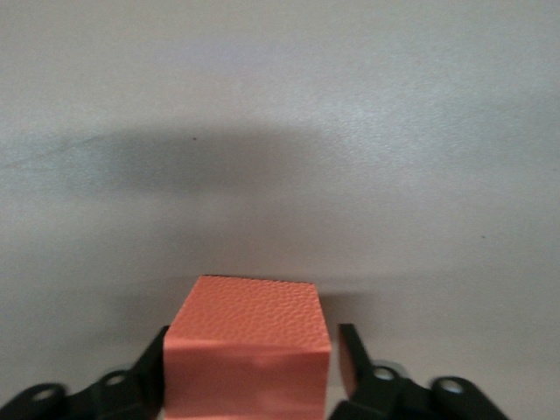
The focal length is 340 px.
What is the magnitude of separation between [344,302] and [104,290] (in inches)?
5.02

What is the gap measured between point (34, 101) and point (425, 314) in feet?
0.733

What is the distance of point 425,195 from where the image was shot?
0.166 m

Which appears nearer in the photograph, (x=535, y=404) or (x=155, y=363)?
(x=155, y=363)

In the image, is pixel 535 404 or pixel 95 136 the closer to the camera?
pixel 95 136

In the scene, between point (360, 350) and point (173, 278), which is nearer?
point (360, 350)

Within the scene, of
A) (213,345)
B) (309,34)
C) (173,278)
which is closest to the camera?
(213,345)

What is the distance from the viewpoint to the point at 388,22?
0.151m

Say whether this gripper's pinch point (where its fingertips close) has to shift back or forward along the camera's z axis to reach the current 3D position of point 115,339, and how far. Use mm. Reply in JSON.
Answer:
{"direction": "forward", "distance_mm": 21}

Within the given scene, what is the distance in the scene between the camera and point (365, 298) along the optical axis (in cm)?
17.7

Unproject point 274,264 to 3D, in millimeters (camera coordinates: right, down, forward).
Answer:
(-4, 27, 175)

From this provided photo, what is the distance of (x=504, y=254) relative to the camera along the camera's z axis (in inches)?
6.73

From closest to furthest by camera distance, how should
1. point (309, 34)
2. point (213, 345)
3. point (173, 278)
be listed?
point (213, 345), point (309, 34), point (173, 278)

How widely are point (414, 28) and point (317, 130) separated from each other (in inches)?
2.45

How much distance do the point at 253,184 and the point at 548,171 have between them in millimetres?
143

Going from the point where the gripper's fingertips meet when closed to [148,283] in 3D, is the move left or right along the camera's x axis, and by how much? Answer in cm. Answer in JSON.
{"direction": "left", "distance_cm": 6.0}

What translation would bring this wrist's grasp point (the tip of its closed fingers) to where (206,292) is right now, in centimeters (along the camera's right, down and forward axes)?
(-2.4, -2.2, -0.7)

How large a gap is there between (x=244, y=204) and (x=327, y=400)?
0.121 m

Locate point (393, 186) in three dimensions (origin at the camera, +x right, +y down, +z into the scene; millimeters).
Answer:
(54, -12, 165)

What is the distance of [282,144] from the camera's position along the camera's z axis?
0.533 ft

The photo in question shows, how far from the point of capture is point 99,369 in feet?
0.620

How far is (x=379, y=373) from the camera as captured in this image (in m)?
0.110

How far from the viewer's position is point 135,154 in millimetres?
165

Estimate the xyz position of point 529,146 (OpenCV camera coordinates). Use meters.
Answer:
(0.118, -0.031, 0.160)

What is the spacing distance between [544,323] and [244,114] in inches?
7.48

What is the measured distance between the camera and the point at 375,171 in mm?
164

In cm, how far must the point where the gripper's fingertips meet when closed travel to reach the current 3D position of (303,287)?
3.1
